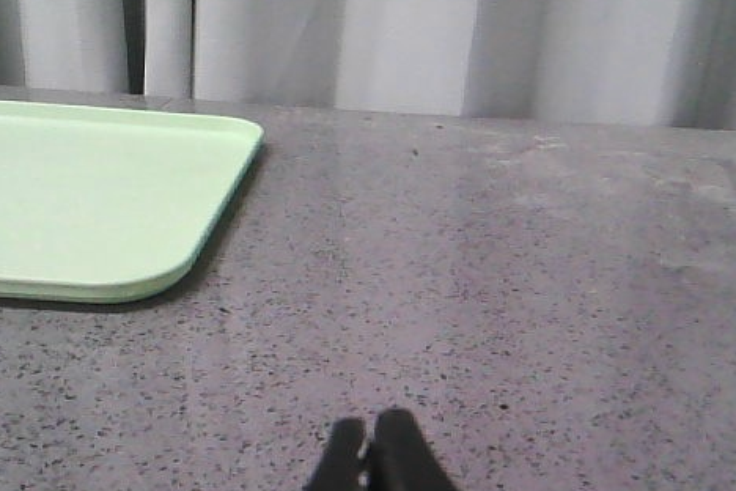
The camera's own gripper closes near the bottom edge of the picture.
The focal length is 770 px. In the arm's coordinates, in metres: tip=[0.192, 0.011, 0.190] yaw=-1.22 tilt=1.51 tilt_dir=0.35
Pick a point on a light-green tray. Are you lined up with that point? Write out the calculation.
Light-green tray: pixel (2, 199)
Going straight down, the gripper lands: below the picture
Gap right in the picture ~ -0.203 m
Gap up in the picture ~ 0.304 m
Picture right, in the arm's axes = (cos(yaw), sin(yaw)) = (cos(-1.22), sin(-1.22)) = (0.344, -0.939)
Picture up, in the arm's axes = (-sin(yaw), cos(yaw)) = (0.939, 0.344)
Move = gap right * picture right + gap up * picture up = -0.203 * (0.344, -0.939) + 0.304 * (0.939, 0.344) = (0.216, 0.295) m
Goal = tip + move = (0.192, 0.011) + (0.216, 0.295) = (0.408, 0.306) m
Length of the move = sqrt(0.216**2 + 0.295**2) = 0.366 m
Lined up (within 0.02 m)? 0.366 >= 0.02, so no
